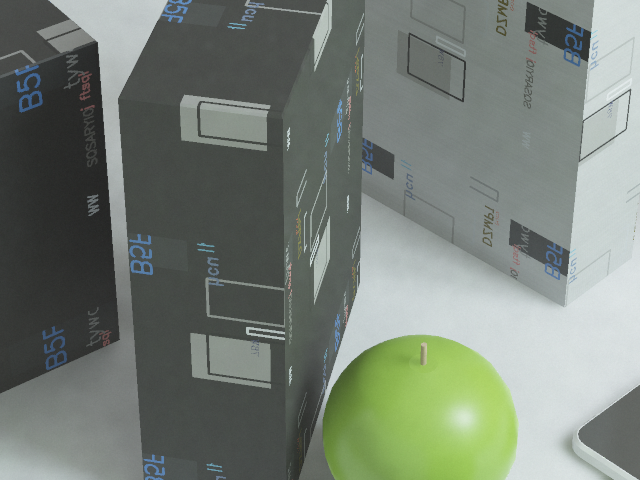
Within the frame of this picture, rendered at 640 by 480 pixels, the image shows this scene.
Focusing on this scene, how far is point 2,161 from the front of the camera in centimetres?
89.0

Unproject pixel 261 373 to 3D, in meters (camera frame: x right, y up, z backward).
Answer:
(-0.024, -0.054, -0.852)

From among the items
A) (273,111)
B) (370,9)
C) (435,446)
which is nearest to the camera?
(273,111)

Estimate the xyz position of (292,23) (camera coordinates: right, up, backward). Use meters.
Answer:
(-0.011, 0.084, -0.822)

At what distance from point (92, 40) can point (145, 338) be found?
0.131 metres

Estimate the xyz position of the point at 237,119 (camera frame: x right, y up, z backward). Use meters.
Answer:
(-0.030, 0.044, -0.777)

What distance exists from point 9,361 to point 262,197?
0.687 ft

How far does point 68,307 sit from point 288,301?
0.161m

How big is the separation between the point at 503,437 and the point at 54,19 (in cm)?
25.9

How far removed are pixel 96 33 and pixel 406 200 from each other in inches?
9.52

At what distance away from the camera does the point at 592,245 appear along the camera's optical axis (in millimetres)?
1003

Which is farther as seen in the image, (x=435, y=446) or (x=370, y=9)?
(x=370, y=9)

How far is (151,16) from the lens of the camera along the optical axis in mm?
1214

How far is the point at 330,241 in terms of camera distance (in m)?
0.918

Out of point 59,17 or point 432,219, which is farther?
point 432,219

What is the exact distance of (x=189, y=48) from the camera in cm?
80.8

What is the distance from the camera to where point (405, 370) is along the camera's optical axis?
33.94 inches

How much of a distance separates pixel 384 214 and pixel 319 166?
20.7 cm

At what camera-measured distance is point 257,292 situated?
2.710 feet

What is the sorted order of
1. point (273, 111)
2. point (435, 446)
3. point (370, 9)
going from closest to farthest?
point (273, 111) < point (435, 446) < point (370, 9)

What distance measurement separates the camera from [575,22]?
918mm

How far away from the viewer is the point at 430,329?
998mm

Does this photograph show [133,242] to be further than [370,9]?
No
